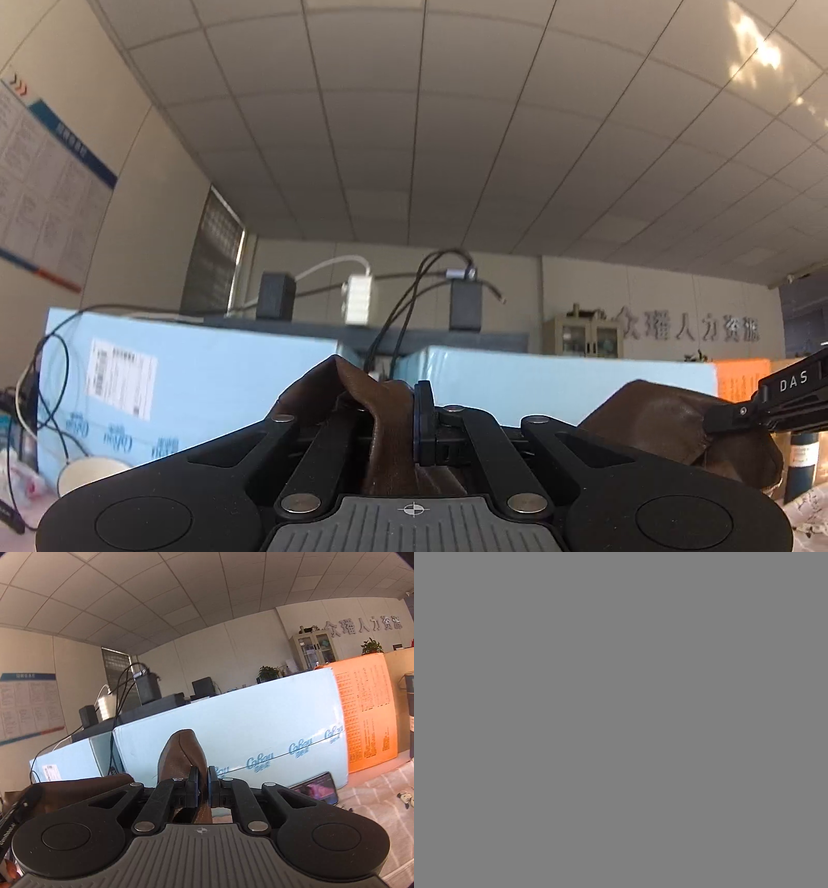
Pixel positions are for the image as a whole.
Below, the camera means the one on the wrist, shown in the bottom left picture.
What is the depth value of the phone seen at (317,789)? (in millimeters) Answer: about 299 mm
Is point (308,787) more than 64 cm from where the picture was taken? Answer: no
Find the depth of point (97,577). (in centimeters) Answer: about 129.8 cm
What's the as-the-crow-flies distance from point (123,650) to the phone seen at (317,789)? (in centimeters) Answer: about 382.0 cm
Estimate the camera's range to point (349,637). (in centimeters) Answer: about 276.2 cm
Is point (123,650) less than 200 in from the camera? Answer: yes
